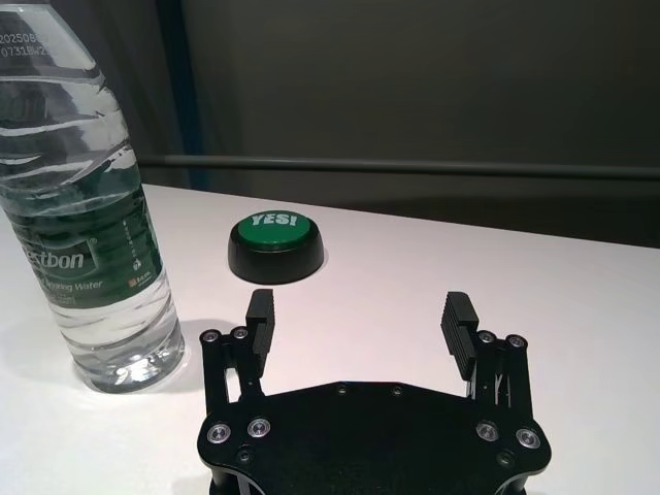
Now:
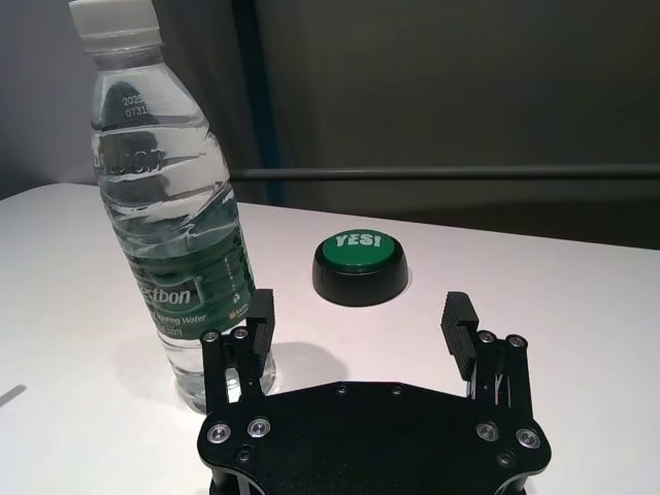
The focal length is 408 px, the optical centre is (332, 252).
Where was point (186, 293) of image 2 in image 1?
[78, 256]
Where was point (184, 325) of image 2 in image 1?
[77, 292]
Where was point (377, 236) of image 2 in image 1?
[294, 216]
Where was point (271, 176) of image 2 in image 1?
[193, 163]
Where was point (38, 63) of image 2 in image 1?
out of view
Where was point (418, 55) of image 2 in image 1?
[343, 50]
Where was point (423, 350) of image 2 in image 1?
[334, 323]
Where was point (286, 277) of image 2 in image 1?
[201, 258]
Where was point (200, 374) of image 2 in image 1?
[99, 349]
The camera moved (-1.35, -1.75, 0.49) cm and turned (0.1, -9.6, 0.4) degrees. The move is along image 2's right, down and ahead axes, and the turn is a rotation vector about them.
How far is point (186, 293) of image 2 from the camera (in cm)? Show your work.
Same point in image 1: (78, 256)
Lens distortion: small
Corrected for the turn = (78, 256) rotated by (-0.1, 9.6, -0.4) degrees = (165, 258)
Disparity in y = 258 - 293 = -35 px
Pixels from centre = 258 - 252 = 6 px
Depth = (focal length * move down - pixels from centre * move ahead) / disparity = (408 * (-1.75) - 6 * 0.49) / (-35) = (-714 - 2.94) / (-35) = -716.94 / (-35) = 20.5 cm
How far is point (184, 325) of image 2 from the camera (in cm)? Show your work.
Same point in image 1: (77, 292)
Lens distortion: small
Corrected for the turn = (77, 292) rotated by (-0.1, 9.6, -0.4) degrees = (164, 291)
Disparity in y = 291 - 325 = -34 px
Pixels from centre = 291 - 252 = 39 px
Depth = (focal length * move down - pixels from centre * move ahead) / disparity = (408 * (-1.75) - 39 * 0.49) / (-34) = (-714 - 19.11) / (-34) = -733.11 / (-34) = 21.6 cm
